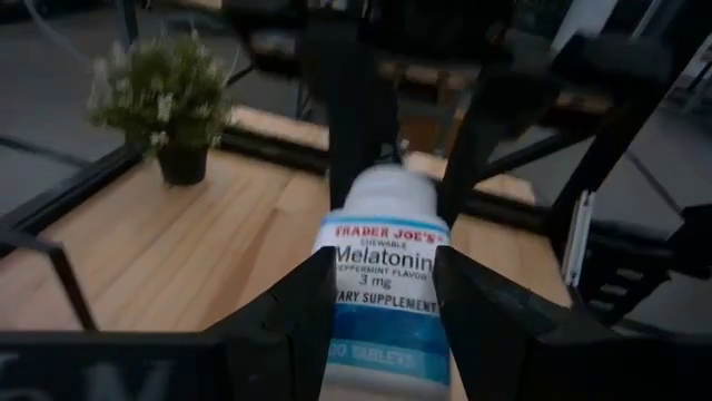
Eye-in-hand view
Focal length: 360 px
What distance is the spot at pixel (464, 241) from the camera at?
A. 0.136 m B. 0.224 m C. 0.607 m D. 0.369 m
C
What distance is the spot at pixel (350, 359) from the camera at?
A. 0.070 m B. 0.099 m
B
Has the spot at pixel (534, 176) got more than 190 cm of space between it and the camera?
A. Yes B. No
A
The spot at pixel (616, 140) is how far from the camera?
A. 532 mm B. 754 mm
A
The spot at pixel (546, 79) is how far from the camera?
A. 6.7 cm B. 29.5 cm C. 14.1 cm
C
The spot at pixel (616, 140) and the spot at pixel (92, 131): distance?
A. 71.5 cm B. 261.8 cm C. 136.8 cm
B
